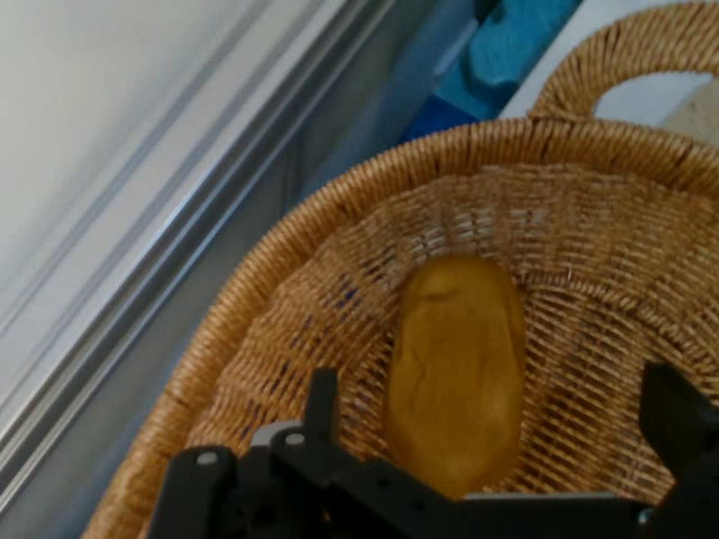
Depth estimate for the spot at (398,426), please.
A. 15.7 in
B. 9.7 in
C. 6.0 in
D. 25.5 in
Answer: B
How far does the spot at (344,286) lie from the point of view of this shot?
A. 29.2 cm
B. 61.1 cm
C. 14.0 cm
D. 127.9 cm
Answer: A
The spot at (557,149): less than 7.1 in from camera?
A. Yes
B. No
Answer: B
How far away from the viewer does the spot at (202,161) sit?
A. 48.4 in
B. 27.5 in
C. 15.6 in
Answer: C
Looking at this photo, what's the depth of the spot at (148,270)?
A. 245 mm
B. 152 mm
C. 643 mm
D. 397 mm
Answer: D
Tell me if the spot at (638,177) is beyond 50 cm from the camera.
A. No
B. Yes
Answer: A
